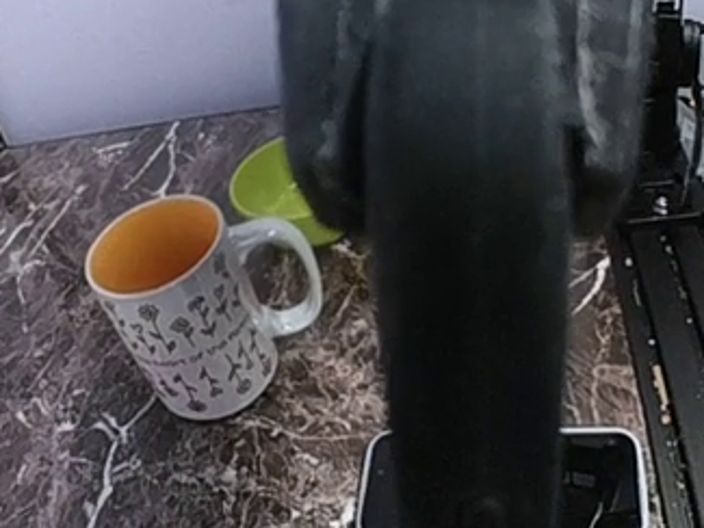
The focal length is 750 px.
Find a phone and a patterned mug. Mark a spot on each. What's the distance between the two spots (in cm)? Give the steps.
Phone: pixel (601, 507), depth ≈ 35.6 cm
Patterned mug: pixel (178, 345), depth ≈ 39.0 cm
Offset in the image plane ≈ 24.2 cm
Depth offset = 39.0 - 35.6 = 3.4 cm
Distance = √(offset in the image plane² + depth offset²) = √(24.2² + 3.4²) = 24.4 cm
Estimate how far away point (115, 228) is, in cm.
41.7
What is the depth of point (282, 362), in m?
0.475
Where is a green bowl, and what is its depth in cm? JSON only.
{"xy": [265, 189], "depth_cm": 57.9}
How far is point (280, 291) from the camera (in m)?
0.529
